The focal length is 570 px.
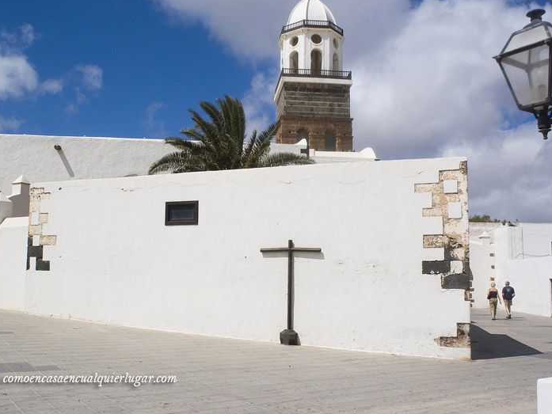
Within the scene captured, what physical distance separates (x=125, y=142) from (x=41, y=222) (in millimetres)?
10727

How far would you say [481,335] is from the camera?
42.4 ft

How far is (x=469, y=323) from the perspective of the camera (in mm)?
8659

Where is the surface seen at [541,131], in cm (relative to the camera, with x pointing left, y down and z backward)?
(-190, -54, -412)

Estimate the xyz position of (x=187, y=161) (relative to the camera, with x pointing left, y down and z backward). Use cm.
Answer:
(288, -149, -1855)

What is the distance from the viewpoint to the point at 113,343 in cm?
858

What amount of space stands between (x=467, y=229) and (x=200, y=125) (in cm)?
1154

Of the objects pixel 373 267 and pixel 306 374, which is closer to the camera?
pixel 306 374

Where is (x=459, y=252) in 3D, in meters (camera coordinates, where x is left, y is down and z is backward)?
(-2.79, 0.70, -8.71)

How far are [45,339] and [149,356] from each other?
206 cm

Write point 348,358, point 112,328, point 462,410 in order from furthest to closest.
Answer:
1. point 112,328
2. point 348,358
3. point 462,410

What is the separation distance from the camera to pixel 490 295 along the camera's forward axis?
1855 cm

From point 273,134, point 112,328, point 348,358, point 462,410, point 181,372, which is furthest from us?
point 273,134

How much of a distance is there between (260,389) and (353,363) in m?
2.25

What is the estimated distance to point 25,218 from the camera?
12374 millimetres

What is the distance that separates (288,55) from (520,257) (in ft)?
59.4

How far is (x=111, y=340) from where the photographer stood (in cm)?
886

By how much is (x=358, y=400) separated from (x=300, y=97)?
29747mm

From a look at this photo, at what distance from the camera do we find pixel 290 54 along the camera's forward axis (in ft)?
116

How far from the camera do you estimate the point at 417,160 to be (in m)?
9.10

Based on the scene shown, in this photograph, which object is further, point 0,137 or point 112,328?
point 0,137

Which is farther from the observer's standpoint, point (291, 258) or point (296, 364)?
point (291, 258)

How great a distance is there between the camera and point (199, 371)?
690 centimetres
